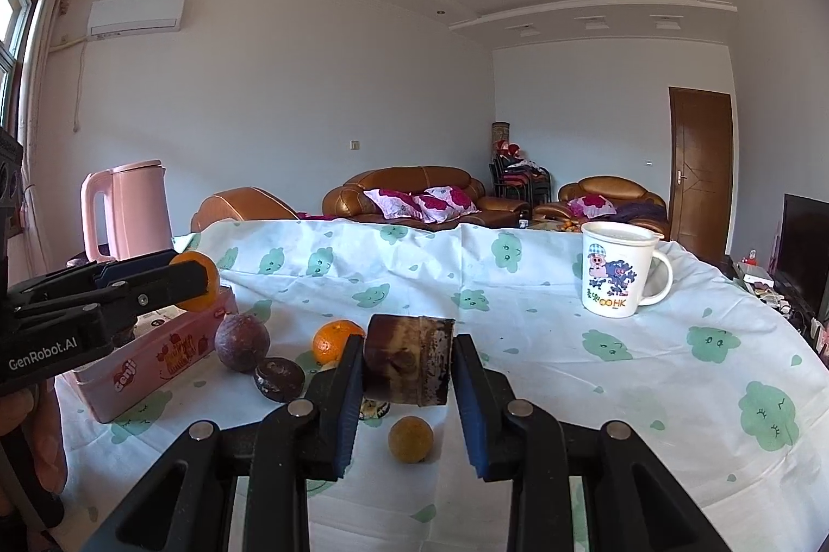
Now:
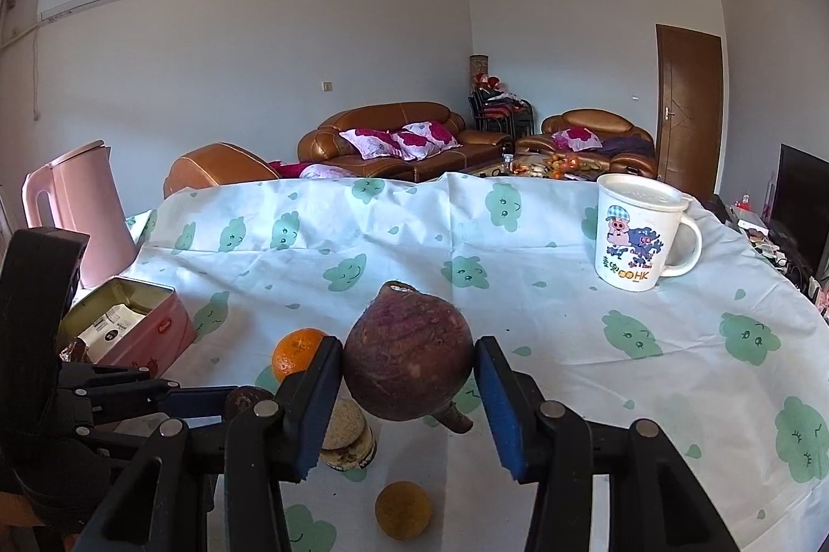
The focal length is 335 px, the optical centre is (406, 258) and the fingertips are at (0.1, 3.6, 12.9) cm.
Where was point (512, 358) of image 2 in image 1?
[499, 357]
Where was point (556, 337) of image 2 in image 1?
[540, 345]
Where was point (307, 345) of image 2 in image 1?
[344, 328]
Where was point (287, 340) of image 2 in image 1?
[326, 327]
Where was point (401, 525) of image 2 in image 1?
[408, 450]
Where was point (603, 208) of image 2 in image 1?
[586, 248]
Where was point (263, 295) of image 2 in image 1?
[301, 306]
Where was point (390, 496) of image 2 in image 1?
[401, 425]
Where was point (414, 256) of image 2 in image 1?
[430, 287]
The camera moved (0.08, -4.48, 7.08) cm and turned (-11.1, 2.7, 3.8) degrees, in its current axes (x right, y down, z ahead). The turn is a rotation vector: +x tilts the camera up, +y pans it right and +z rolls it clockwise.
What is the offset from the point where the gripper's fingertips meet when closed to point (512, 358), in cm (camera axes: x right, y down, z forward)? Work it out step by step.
In image 1: (499, 357)
Lens distortion: small
With the camera's turn undone = (499, 357) rotated by (11.1, -2.7, -3.8) degrees = (483, 283)
Parallax in y = 283 - 358 = -75 px
Pixels from centre = 283 - 258 = 25 px
Depth = (focal length · move down - pixels from centre · move ahead) / parallax = (335 · (-4.48) - 25 · 7.08) / (-75) = (-1500.8 - 177) / (-75) = -1677.8 / (-75) = 22.4 cm
Right of the camera ≈ 7.6 cm
Down from the camera ≈ 7.2 cm
Offset = (right, down, depth) - fingertips = (7.6, 7.2, 22.4) - (0.1, 3.6, 12.9) = (7.5, 3.6, 9.5) cm
Between the fingers? no
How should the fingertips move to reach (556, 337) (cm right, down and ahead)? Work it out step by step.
In image 1: (540, 345)
Lens distortion: small
With the camera's turn undone = (540, 345) rotated by (11.1, -2.7, -3.8) degrees = (522, 269)
Parallax in y = 269 - 337 = -68 px
Pixels from centre = 269 - 258 = 11 px
Depth = (focal length · move down - pixels from centre · move ahead) / parallax = (335 · (-4.48) - 11 · 7.08) / (-68) = (-1500.8 - 77.88) / (-68) = -1578.68 / (-68) = 23.2 cm
Right of the camera ≈ 11.4 cm
Down from the camera ≈ 6.1 cm
Offset = (right, down, depth) - fingertips = (11.4, 6.1, 23.2) - (0.1, 3.6, 12.9) = (11.3, 2.5, 10.3) cm
Between the fingers? no
